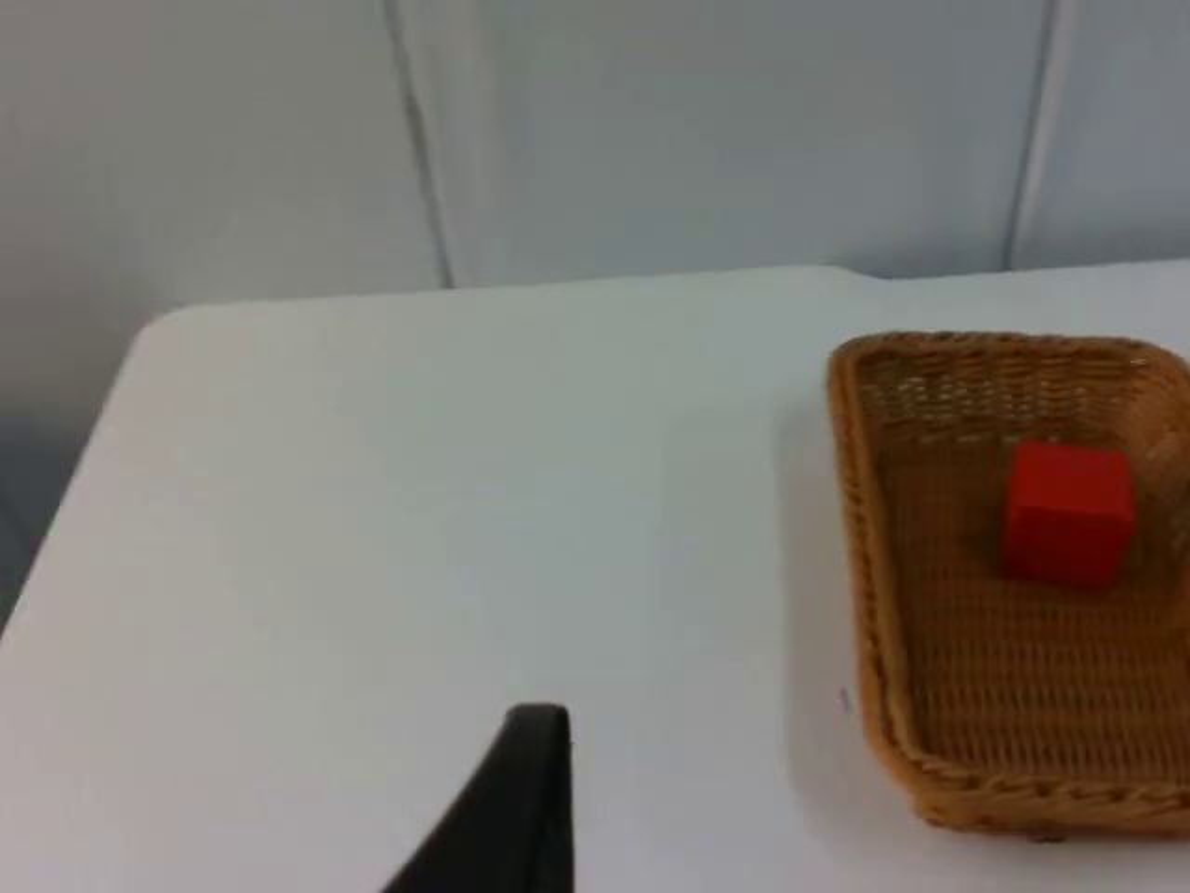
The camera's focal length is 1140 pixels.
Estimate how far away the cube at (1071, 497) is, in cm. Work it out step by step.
Real span ≈ 6.4 cm
Edge pixels: (1062, 582), (1078, 447)
Span in pixels = √((1078 − 1062)² + (582 − 447)²) = 136 px
Depth = focal length × real span ÷ span in pixels = 1140 × 6.4 ÷ 136 = 53.6 cm
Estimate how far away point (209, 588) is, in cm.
59.7
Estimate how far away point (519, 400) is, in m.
0.70
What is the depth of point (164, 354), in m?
0.76
